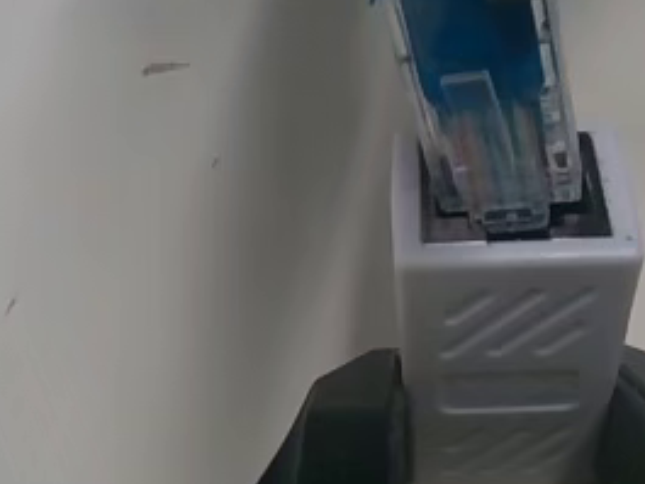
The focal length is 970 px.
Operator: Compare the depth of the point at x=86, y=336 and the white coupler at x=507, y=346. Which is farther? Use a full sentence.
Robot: Comparing the point at x=86, y=336 with the white coupler at x=507, y=346, the object at greater depth is the point at x=86, y=336.
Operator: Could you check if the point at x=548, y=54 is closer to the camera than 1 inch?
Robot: Nope.
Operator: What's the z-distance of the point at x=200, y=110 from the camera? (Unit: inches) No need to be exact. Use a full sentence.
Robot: Measured from the camera, the point at x=200, y=110 is 6 inches away.
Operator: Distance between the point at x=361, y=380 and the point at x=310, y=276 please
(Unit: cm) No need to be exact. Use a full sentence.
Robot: A straight line from the point at x=361, y=380 to the point at x=310, y=276 would be 3 centimeters long.
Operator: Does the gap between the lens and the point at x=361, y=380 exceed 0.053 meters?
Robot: Yep.
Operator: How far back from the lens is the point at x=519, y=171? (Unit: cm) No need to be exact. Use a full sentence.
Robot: Measured from the camera, the point at x=519, y=171 is 8 centimeters away.
